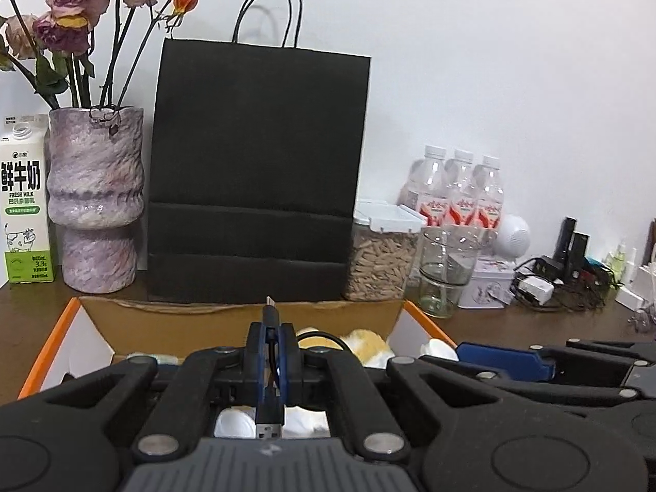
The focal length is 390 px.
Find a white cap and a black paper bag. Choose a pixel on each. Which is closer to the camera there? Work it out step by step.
White cap: at (431, 151), depth ≈ 54.8 cm
Black paper bag: at (256, 133), depth ≈ 44.2 cm
Compare the depths: 44.2 < 54.8
Closer: black paper bag
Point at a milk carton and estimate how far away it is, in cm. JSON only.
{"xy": [21, 147], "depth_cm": 41.6}
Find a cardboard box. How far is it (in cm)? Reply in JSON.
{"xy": [96, 330], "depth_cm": 32.7}
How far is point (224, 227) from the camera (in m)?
0.468
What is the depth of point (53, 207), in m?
0.428
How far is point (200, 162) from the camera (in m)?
0.444
